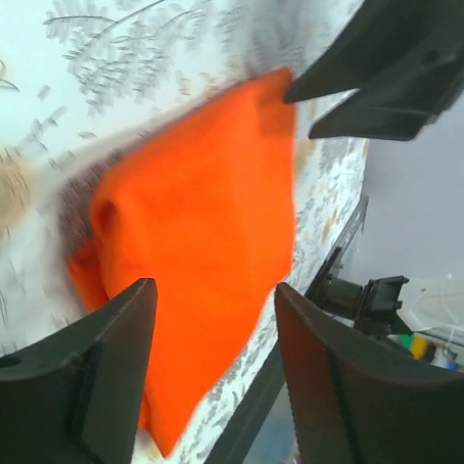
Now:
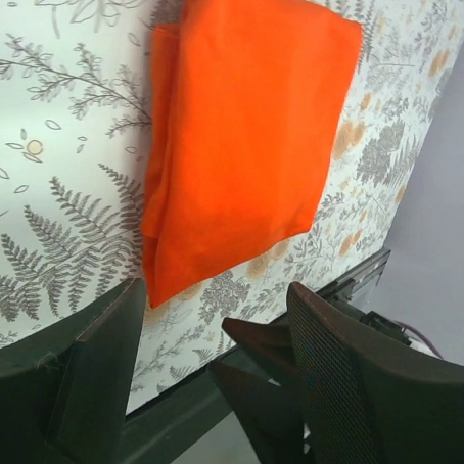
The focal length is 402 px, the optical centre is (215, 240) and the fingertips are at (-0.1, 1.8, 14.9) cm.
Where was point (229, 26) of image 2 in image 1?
[152, 225]
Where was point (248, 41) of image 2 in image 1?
[176, 210]
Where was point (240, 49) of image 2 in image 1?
[171, 227]
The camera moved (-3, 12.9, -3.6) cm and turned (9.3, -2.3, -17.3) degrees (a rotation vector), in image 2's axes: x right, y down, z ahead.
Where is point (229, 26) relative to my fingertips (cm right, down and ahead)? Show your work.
Match in image 1: (152, 225)
Lens distortion: small
Corrected for the turn = (152, 225) rotated by (-9.3, 2.3, 17.3) degrees = (166, 274)
Disparity in y = 274 − 26 = 248 px
Pixels from centre = 274 − 240 = 34 px
Depth = (focal length × move down − pixels from centre × move ahead) ÷ disparity = (402 × 12.9 − 34 × (-3.6)) ÷ 248 = (5185.8 − (-122.4)) ÷ 248 = 5308.2 ÷ 248 = 21.4 cm
Right of the camera = (x − centre x) × depth ÷ focal length = (229 − 215) × 21.4 ÷ 402 = 0.7 cm
Down from the camera = (y − centre y) × depth ÷ focal length = (26 − 240) × 21.4 ÷ 402 = -11.4 cm
Offset = (right, down, depth) − fingertips = (0.7, -11.4, 21.4) − (-0.1, 1.8, 14.9) = (0.8, -13.2, 6.5) cm
Between the fingers? no
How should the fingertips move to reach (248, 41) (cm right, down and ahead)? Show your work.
Match in image 1: (176, 210)
Lens distortion: small
Corrected for the turn = (176, 210) rotated by (-9.3, 2.3, 17.3) degrees = (193, 267)
Disparity in y = 267 − 41 = 226 px
Pixels from centre = 267 − 240 = 27 px
Depth = (focal length × move down − pixels from centre × move ahead) ÷ disparity = (402 × 12.9 − 27 × (-3.6)) ÷ 226 = (5185.8 − (-97.2)) ÷ 226 = 5283 ÷ 226 = 23.4 cm
Right of the camera = (x − centre x) × depth ÷ focal length = (248 − 215) × 23.4 ÷ 402 = 1.9 cm
Down from the camera = (y − centre y) × depth ÷ focal length = (41 − 240) × 23.4 ÷ 402 = -11.6 cm
Offset = (right, down, depth) − fingertips = (1.9, -11.6, 23.4) − (-0.1, 1.8, 14.9) = (2.0, -13.4, 8.5) cm
Between the fingers? no
